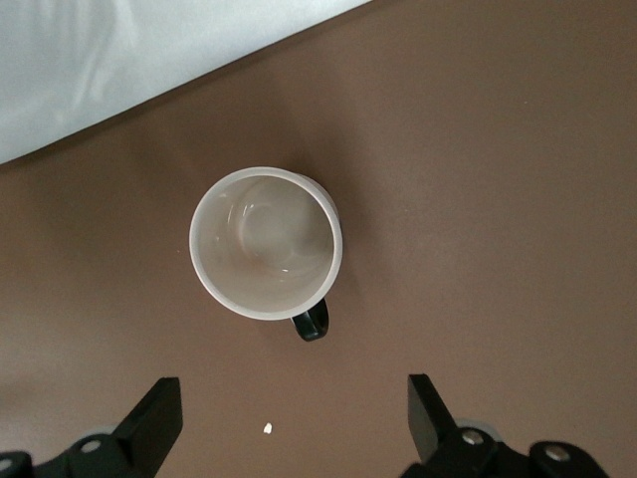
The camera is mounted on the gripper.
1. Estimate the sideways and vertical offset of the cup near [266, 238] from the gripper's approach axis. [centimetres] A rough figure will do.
left by 3 and up by 4
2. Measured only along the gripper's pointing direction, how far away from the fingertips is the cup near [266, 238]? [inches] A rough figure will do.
6
